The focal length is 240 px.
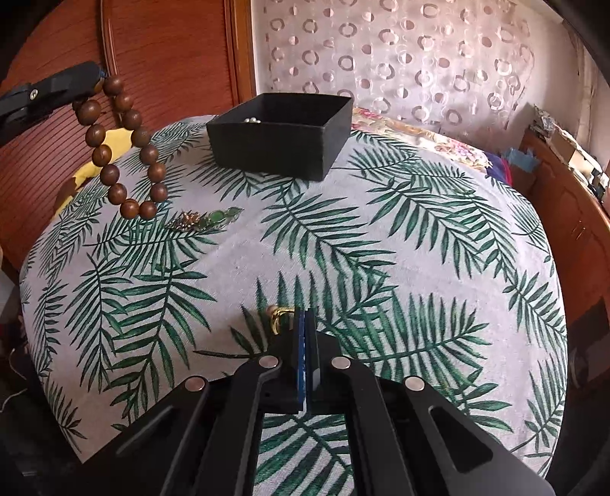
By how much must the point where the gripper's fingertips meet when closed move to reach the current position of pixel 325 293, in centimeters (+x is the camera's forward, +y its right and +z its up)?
(1.4, 1.3, 1.4)

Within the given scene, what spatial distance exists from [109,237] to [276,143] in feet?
0.65

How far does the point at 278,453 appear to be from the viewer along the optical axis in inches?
3.40

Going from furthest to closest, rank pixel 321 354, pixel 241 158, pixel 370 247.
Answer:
pixel 241 158, pixel 370 247, pixel 321 354

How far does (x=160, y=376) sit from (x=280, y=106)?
0.33 meters

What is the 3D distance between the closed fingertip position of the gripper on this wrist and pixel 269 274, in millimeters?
42

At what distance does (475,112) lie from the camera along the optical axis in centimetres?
122.5

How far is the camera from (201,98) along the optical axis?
913 mm

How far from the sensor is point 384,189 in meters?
0.21

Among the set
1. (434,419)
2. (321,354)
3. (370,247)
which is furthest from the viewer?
(370,247)

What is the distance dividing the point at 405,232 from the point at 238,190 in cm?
15.5

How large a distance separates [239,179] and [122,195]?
0.418 feet

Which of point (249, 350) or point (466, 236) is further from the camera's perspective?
point (466, 236)

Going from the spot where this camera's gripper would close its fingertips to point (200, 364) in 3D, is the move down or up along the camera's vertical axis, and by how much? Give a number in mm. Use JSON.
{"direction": "down", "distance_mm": 25}

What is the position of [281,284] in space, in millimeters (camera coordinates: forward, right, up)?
(148, -14, -17)

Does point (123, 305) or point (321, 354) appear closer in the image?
point (321, 354)

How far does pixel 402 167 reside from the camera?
23.6 cm

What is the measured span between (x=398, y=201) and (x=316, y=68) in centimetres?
208.7

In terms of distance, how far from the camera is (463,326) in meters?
0.12

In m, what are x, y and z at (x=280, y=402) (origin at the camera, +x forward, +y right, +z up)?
(0.064, -0.007, -0.046)

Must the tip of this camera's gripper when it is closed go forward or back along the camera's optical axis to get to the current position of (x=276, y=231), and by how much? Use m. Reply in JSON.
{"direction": "forward", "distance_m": 0.048}

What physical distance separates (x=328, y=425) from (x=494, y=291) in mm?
152

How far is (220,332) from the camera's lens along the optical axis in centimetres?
12.9

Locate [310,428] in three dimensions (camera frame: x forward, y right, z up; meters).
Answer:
(0.095, 0.004, -0.085)

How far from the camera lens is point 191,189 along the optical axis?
221 millimetres

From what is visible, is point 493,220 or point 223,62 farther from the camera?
point 223,62

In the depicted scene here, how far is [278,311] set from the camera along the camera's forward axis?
0.447ft
